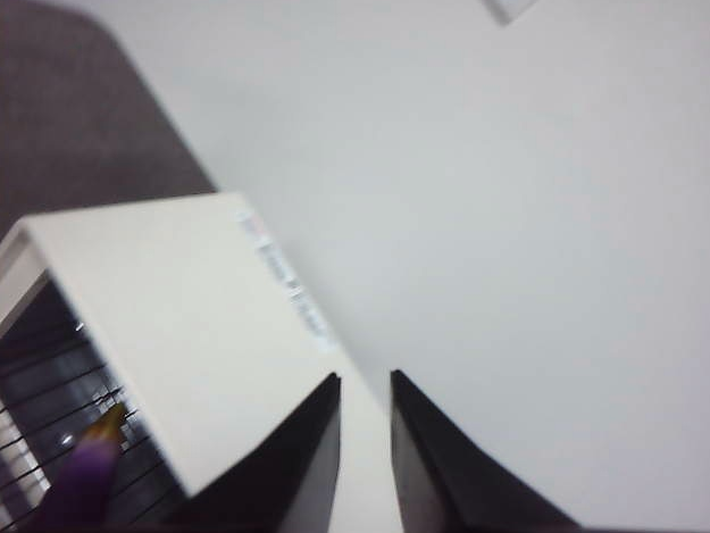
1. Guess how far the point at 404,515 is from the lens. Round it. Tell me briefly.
Estimated at 10 cm.
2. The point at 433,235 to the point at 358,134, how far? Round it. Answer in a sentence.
It comes to 16 cm.
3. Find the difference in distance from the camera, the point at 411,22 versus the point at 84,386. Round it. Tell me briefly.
Roughly 14 cm.
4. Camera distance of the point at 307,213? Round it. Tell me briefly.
Roughly 69 cm from the viewpoint.
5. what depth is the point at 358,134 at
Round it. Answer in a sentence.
The point at 358,134 sits about 64 cm away.
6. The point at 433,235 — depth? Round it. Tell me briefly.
Somewhere near 62 cm.
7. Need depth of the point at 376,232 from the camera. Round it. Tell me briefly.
Somewhere near 65 cm.
